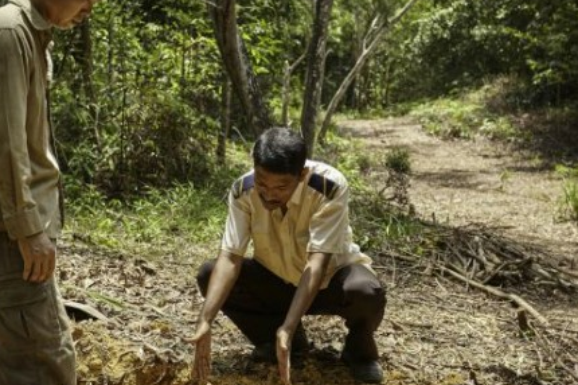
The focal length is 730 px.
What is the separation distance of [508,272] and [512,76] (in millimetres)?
14960

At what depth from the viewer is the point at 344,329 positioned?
4.48 m

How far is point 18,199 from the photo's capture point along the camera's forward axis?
7.93 ft

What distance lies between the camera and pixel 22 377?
8.92 feet

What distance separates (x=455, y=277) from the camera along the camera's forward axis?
19.3 feet

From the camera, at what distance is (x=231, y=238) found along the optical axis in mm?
3515

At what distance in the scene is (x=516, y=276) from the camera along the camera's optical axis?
5983mm

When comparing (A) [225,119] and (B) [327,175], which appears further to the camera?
(A) [225,119]

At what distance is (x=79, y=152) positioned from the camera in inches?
297

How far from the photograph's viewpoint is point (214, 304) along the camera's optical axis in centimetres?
336

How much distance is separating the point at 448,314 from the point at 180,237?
2510mm

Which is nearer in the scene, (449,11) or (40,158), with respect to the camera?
(40,158)

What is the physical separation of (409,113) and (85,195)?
17.0 m

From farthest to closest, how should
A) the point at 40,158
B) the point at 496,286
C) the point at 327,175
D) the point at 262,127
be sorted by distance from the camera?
the point at 262,127
the point at 496,286
the point at 327,175
the point at 40,158

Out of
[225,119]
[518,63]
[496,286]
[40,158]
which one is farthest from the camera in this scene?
[518,63]

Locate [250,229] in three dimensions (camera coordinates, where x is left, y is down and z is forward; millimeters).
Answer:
(188, 180, 3585)

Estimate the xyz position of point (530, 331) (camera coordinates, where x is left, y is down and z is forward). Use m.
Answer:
(-1.47, 0.85, 4.54)

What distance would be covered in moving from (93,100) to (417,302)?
447cm

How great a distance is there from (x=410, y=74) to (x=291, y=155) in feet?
79.9

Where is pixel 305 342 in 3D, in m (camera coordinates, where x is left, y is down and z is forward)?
(-0.09, 0.82, 4.02)

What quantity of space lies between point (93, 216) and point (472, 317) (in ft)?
12.0

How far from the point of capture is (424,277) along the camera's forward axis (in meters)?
5.79
